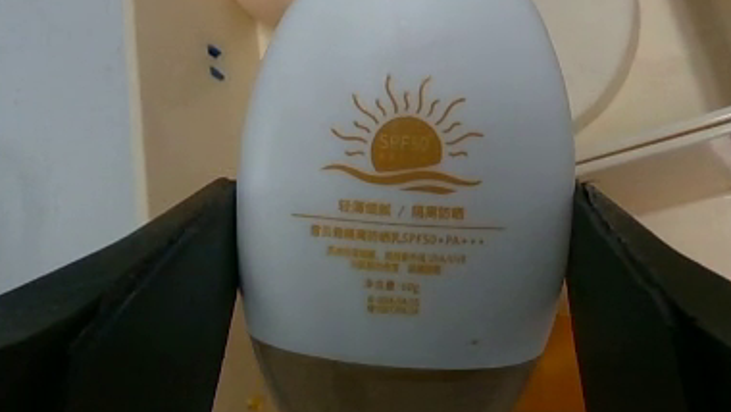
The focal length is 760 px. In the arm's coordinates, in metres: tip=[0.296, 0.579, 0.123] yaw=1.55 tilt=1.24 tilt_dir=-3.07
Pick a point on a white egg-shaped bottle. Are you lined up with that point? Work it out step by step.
White egg-shaped bottle: at (404, 201)
Where the gripper would land if lowered straight down: (405, 201)
Offset right in the image ≈ 0.007 m
Offset up in the image ≈ -0.006 m
Image right, in the arm's axes = (cos(yaw), sin(yaw)) = (cos(1.55), sin(1.55)) = (0.021, 1.000)
Image up, in the arm's axes = (-sin(yaw), cos(yaw)) = (-1.000, 0.021)
Move = offset right · image right + offset up · image up = 0.007 · (0.021, 1.000) + (-0.006) · (-1.000, 0.021) = (0.006, 0.007) m
Target = tip + move = (0.296, 0.579) + (0.006, 0.007) = (0.302, 0.586) m
Length of the move = √(0.006² + 0.007²) = 0.009 m
Lined up (within 0.02 m)? 0.009 < 0.02, so yes
